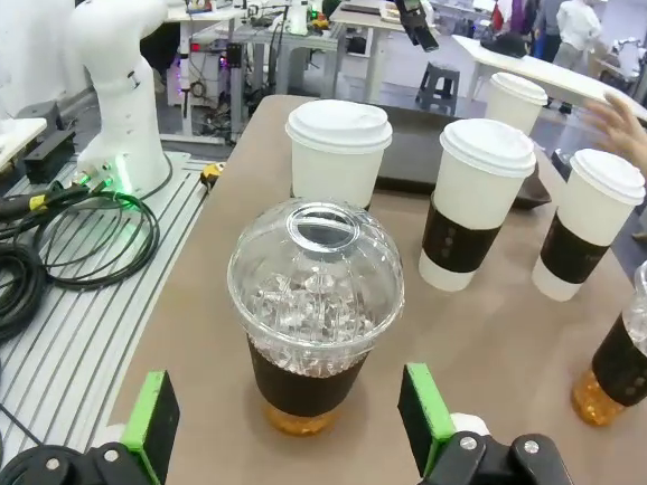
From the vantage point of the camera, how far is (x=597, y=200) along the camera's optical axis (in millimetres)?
328

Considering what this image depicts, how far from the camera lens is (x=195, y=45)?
265.2 centimetres

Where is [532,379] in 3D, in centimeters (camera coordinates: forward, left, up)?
(32.8, -19.4, -12.7)

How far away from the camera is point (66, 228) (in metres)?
0.642

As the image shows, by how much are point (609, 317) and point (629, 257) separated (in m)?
2.274

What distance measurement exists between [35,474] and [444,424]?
0.335ft

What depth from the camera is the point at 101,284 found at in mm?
548

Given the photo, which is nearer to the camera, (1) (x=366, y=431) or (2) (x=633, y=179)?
(1) (x=366, y=431)

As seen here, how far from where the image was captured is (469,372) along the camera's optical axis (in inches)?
13.11

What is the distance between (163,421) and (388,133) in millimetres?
279

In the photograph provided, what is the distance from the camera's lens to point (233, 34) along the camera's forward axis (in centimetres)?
207.9

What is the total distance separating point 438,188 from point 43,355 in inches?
20.89

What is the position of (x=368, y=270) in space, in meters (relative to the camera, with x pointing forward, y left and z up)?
(0.184, -0.021, -0.013)

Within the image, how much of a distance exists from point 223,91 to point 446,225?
2670mm

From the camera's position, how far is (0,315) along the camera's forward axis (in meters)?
0.456

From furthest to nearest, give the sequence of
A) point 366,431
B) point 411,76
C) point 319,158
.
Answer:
point 411,76
point 319,158
point 366,431

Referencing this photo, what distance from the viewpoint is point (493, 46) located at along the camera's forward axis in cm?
174.1

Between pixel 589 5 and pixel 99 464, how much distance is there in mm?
5289

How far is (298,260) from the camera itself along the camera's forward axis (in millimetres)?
175

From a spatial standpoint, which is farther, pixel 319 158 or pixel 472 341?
pixel 472 341

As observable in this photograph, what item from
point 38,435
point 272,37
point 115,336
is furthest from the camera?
point 272,37

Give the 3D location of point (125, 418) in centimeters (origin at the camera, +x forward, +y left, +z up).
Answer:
(26.8, 15.3, -13.5)

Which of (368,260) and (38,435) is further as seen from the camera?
(38,435)
